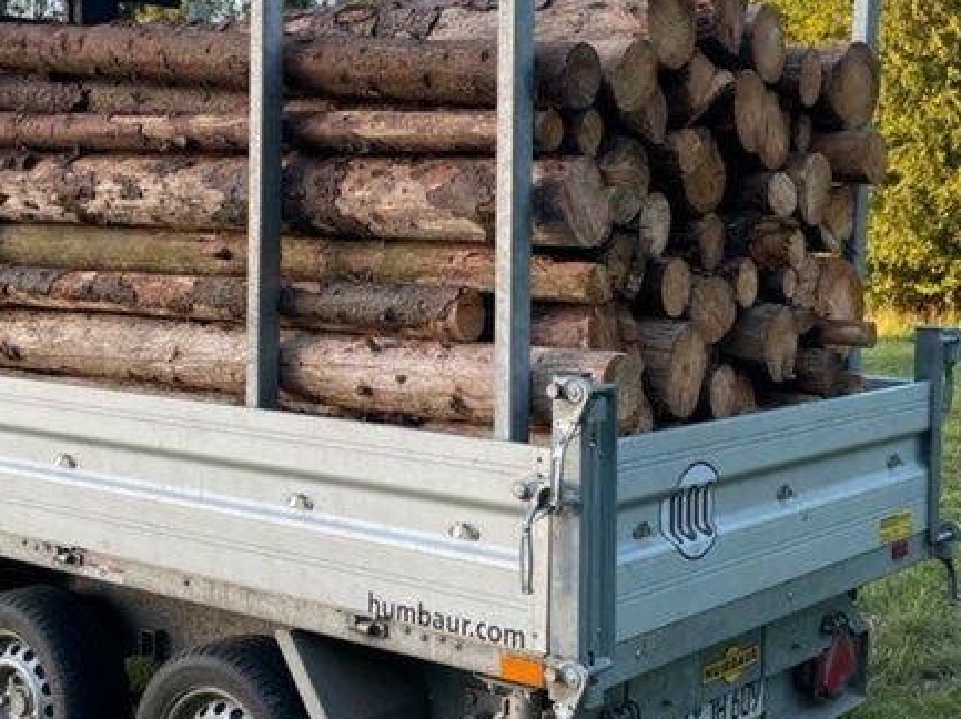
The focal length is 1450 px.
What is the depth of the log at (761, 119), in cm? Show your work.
Endpoints: (750, 69), (769, 169)
Real size ≈ 28.1 cm
Apparent size = √((769 - 750)² + (169 - 69)²) = 102 px
Depth = focal length · real size / apparent size = 1450 · 28.1 / 102 = 399.5 cm
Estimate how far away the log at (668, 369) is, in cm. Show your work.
Endpoints: (664, 320), (683, 421)
Real size ≈ 26.1 cm
Apparent size = √((683 - 664)² + (421 - 320)²) = 103 px
Depth = focal length · real size / apparent size = 1450 · 26.1 / 103 = 367.4 cm
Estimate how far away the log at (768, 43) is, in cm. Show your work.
Endpoints: (765, 5), (765, 82)
Real size ≈ 21.7 cm
Apparent size = 82 - 5 = 77 px
Depth = focal length · real size / apparent size = 1450 · 21.7 / 77 = 408.6 cm
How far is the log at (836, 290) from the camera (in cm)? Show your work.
Endpoints: (833, 255), (834, 322)
Real size ≈ 20.2 cm
Apparent size = √((834 - 833)² + (322 - 255)²) = 67 px
Depth = focal length · real size / apparent size = 1450 · 20.2 / 67 = 437.2 cm
